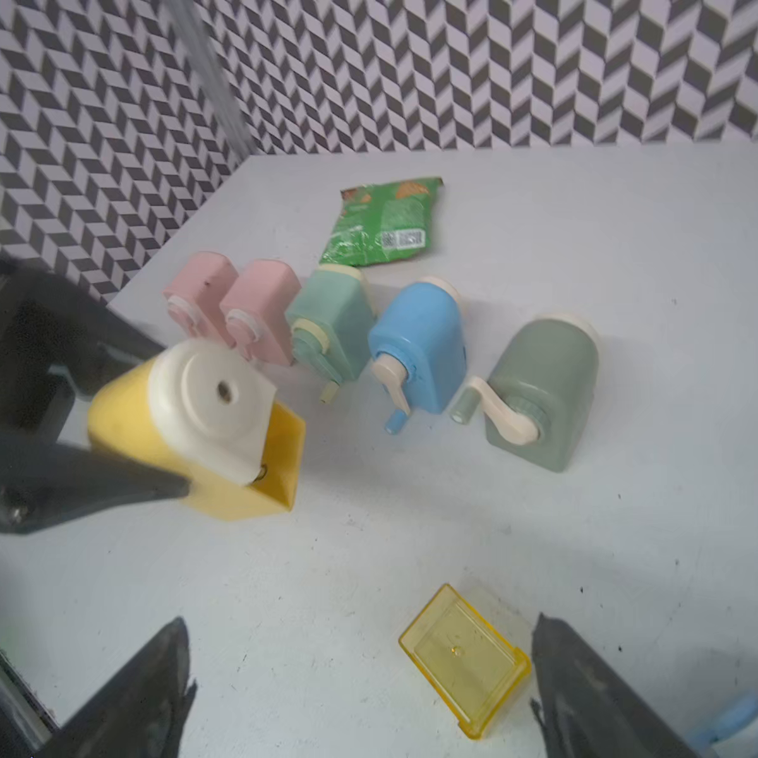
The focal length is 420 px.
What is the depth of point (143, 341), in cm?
20.2
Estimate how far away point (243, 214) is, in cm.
64.8
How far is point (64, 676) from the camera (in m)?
0.318
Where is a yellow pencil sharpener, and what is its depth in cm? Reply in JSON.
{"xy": [189, 414], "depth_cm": 16.1}
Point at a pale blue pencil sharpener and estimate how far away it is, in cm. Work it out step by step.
Location: (417, 345)
Edges: (410, 285), (424, 410)
Apparent size = sqrt((424 - 410)**2 + (410 - 285)**2) = 126 px
Physical size ~ 9.4 cm
Depth = focal length * physical size / apparent size = 420 * 9.4 / 126 = 31.3 cm
